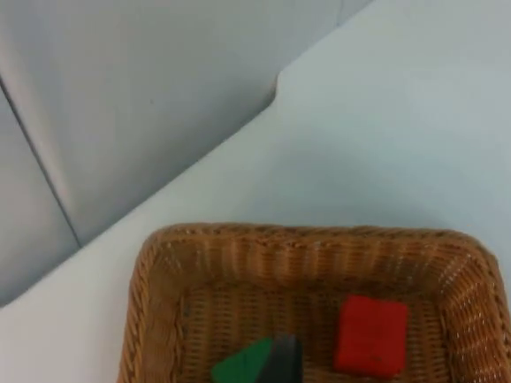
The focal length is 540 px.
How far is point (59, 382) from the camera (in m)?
0.437
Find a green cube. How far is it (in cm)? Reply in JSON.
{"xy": [234, 375], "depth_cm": 38.9}
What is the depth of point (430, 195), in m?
0.560
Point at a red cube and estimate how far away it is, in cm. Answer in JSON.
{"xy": [372, 332], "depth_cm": 41.3}
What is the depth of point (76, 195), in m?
0.487
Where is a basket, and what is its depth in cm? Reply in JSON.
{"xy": [215, 287], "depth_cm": 47.5}
